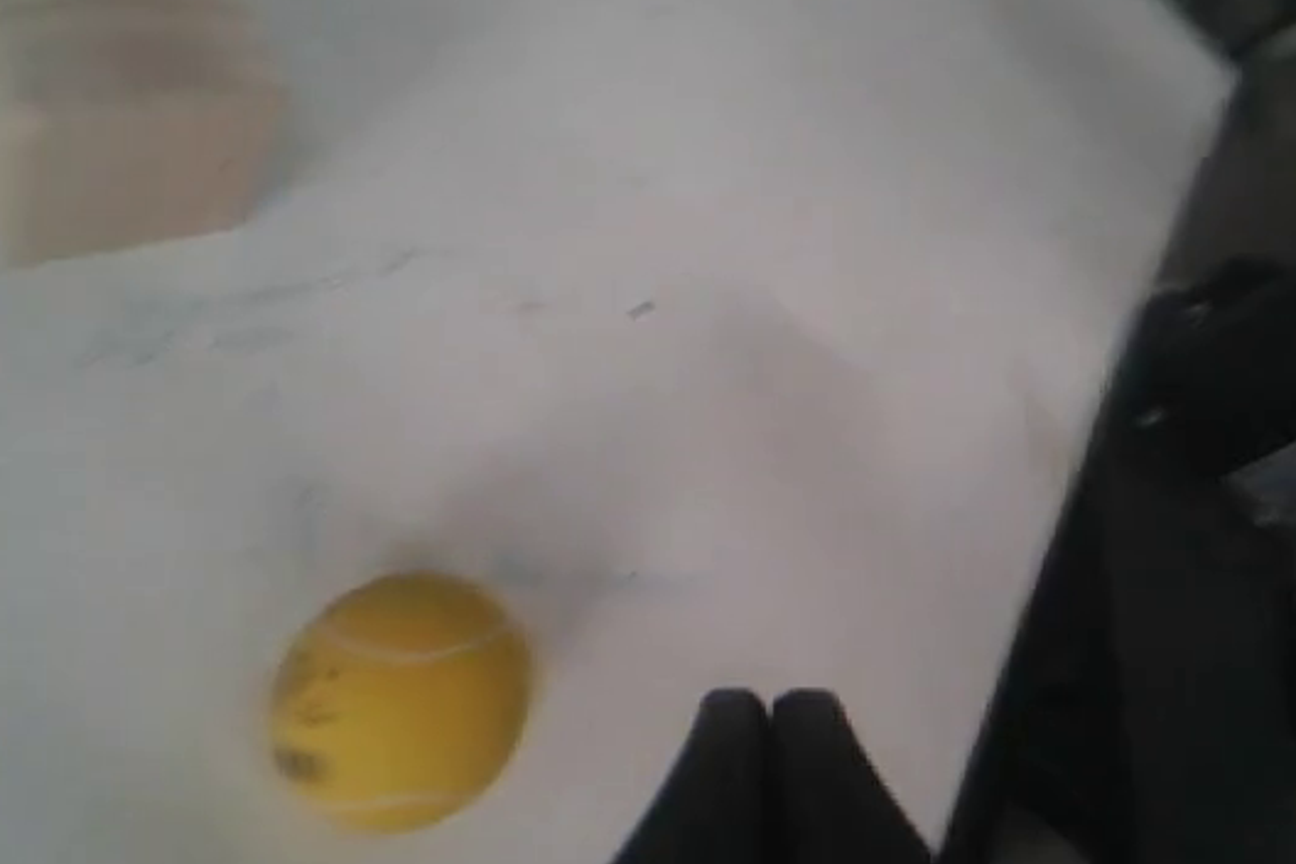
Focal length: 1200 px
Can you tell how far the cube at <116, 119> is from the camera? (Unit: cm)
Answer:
The depth is 28.9 centimetres.
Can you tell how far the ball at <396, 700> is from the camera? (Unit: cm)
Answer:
The depth is 26.7 centimetres.
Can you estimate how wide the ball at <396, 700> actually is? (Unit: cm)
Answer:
roughly 6.2 centimetres
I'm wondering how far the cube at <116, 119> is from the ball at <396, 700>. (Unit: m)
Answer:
About 0.153 metres.
